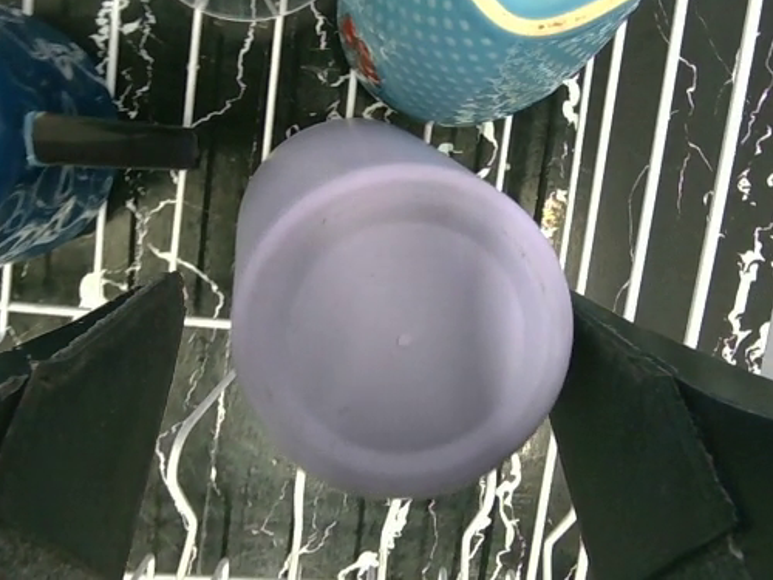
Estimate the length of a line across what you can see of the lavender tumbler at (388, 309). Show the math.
Physical span ≈ 6.1 cm
Opposite edges: (231, 301), (573, 320)
Apparent span = √((573 − 231)² + (320 − 301)²) = 343 px
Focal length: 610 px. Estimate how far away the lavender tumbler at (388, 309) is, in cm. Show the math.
Distance from the camera = focal length × physical span ÷ apparent span = 610 × 6.1 ÷ 343 = 10.8 cm
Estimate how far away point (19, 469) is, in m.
0.080
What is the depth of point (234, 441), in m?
0.263
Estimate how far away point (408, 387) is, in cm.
10.2
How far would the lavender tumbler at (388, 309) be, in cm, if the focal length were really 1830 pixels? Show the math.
Distance from the camera = focal length × physical span ÷ apparent span = 1830 × 6.1 ÷ 343 = 32.5 cm
